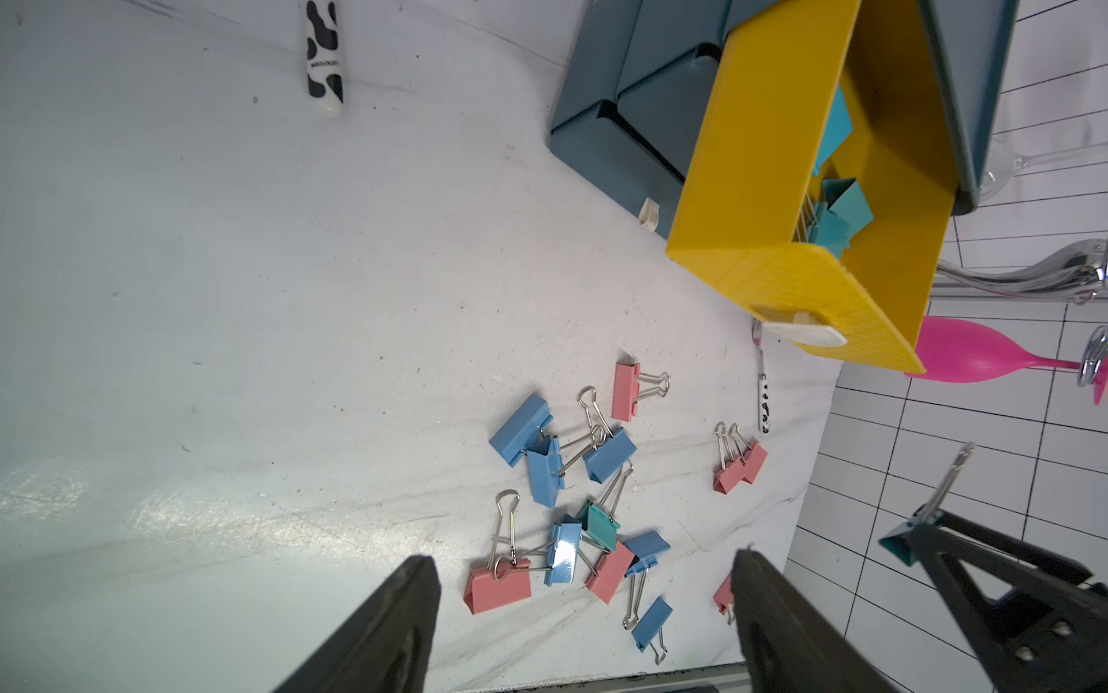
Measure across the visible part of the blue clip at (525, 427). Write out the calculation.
Real size ≈ 5.2 cm
Opposite edges: (501, 455), (548, 404)
Size in pixels = √((548 - 501)² + (455 - 404)²) = 69 px
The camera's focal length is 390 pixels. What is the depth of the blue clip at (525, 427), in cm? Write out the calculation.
Depth = focal length × real size / size in pixels = 390 × 5.2 / 69 = 29.4 cm
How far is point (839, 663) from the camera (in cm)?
6.1
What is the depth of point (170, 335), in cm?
19.0
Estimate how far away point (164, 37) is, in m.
0.178
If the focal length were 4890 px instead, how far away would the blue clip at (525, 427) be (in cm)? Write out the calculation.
Depth = focal length × real size / size in pixels = 4890 × 5.2 / 69 = 368.5 cm
